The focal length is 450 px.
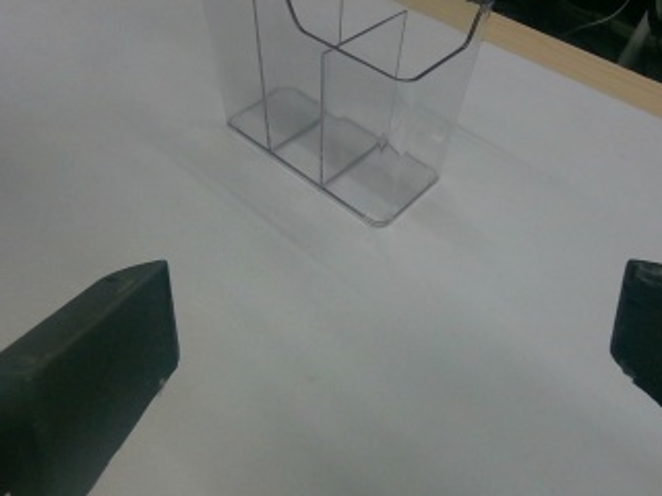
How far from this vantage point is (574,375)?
0.19 meters

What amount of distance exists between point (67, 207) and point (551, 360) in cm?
24.5

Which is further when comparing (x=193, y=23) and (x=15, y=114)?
(x=193, y=23)

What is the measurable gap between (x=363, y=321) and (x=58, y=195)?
0.17m

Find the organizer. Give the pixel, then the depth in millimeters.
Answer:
(346, 104), 193 millimeters

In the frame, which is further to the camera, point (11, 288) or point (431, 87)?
point (11, 288)

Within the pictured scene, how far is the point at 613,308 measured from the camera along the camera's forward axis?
20.7cm

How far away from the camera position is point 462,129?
0.29 metres

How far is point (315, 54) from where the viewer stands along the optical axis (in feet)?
0.62

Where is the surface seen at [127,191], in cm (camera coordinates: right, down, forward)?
(-10.8, -3.0, 24.4)

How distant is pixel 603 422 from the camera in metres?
0.17

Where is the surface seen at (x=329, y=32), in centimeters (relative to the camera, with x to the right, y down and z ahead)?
(0.0, -11.6, 24.1)

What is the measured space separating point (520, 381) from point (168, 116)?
0.25 meters

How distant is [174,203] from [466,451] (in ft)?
0.59

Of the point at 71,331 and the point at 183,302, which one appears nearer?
the point at 71,331

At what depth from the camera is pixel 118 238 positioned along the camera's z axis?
0.736ft

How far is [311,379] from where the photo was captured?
18.3 centimetres

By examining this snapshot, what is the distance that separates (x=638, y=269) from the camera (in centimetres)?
7.9
